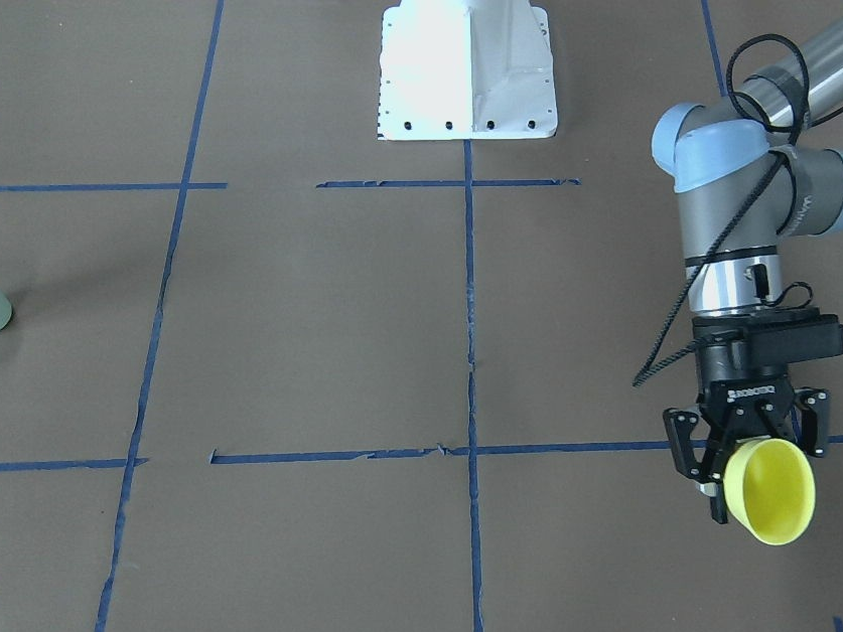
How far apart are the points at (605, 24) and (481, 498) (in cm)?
80.2
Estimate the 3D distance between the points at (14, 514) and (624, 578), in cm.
69.1
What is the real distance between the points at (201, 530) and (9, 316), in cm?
38.8
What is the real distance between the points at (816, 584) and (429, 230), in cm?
65.7
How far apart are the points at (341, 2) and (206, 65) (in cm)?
24.0
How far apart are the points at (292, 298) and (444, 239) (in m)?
0.217
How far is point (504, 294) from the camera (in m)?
0.922
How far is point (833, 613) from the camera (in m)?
0.775
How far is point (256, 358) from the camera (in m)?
0.873
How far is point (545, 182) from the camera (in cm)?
100.4
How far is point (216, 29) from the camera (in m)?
1.094
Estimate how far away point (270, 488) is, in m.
0.809
